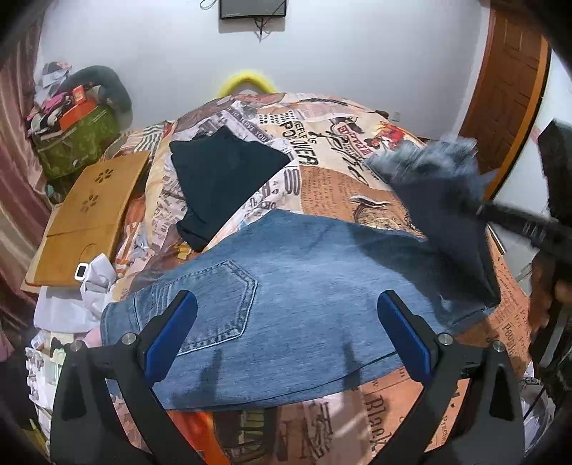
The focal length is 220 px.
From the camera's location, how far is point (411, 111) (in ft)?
5.097

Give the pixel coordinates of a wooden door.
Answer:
[507,89]

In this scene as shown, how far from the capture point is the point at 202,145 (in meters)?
0.517

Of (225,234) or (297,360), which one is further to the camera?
(225,234)

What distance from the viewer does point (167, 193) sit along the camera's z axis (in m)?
0.444

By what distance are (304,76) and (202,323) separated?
1.597 m

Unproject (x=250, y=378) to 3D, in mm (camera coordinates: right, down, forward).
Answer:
(-31, 126, 155)

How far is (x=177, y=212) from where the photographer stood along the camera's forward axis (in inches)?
17.09

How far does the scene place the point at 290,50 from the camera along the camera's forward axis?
3.592 feet

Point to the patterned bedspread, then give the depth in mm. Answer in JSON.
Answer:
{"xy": [339, 157], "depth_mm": 489}

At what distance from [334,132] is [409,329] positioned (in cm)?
67.5

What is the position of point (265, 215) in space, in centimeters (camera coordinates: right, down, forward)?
(-3.2, -2.3, 31.8)

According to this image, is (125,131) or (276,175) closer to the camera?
(276,175)

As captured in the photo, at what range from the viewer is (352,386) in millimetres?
143

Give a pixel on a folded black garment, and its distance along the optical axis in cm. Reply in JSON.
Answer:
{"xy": [225, 175], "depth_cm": 47.4}

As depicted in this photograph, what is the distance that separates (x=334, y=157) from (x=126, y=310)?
502 mm

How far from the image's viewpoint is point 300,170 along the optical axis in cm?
40.5

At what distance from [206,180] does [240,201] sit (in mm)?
139

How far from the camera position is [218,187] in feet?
1.481

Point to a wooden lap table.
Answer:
(85, 218)

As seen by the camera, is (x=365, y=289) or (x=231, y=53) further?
(x=231, y=53)
